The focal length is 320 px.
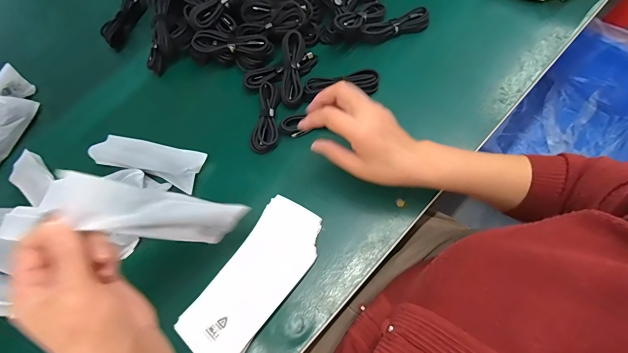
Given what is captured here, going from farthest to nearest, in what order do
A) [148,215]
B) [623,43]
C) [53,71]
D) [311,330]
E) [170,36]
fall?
1. [623,43]
2. [53,71]
3. [170,36]
4. [311,330]
5. [148,215]

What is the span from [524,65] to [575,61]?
3.321ft

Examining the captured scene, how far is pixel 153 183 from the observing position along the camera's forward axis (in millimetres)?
464

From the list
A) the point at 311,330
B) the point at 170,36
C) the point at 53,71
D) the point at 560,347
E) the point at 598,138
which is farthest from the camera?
the point at 598,138

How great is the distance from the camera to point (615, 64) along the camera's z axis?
1.133 m

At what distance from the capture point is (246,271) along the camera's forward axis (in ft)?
1.308

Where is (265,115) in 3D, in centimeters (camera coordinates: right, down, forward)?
(-7.0, -8.8, 46.9)

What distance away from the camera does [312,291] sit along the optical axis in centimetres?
39.0

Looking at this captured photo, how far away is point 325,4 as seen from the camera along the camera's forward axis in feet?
1.694

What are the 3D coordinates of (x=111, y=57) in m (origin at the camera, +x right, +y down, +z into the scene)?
(-0.365, -0.215, 0.584)

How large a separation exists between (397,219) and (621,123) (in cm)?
132.5

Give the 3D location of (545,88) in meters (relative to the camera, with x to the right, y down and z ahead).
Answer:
(0.923, -0.351, 1.295)

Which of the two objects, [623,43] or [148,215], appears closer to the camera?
[148,215]

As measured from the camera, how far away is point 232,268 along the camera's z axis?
401mm

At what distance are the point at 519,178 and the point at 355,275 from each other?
212mm

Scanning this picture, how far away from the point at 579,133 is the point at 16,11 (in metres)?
1.757

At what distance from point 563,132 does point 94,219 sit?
1455mm

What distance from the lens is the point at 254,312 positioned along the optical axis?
37.9 centimetres

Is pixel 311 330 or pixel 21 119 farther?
pixel 21 119

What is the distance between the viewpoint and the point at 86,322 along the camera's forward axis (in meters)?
0.204

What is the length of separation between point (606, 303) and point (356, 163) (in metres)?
0.222

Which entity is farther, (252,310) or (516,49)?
(516,49)

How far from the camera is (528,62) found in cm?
47.4
